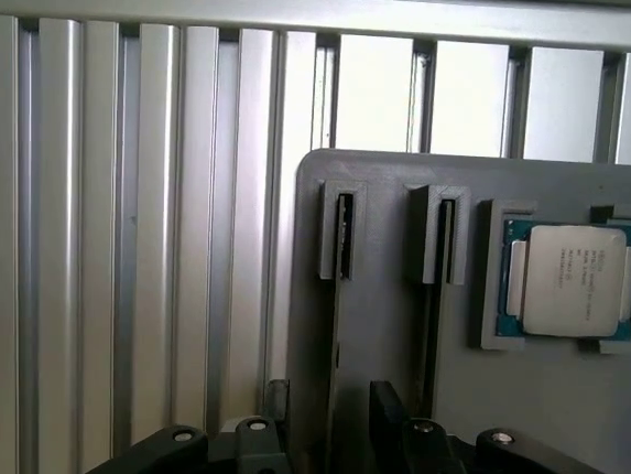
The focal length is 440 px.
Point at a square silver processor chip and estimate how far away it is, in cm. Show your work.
Pixel: (574, 261)
Endpoints: (569, 337), (578, 226)
Apparent span = √((578 − 569)² + (337 − 226)²) = 111 px
Physical span ≈ 4.2 cm
Distance = focal length × physical span / apparent span = 440 × 4.2 / 111 = 16.6 cm
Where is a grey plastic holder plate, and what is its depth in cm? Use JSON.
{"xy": [580, 401], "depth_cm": 18.0}
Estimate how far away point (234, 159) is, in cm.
17.9
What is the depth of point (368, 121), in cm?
17.7
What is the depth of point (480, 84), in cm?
17.7
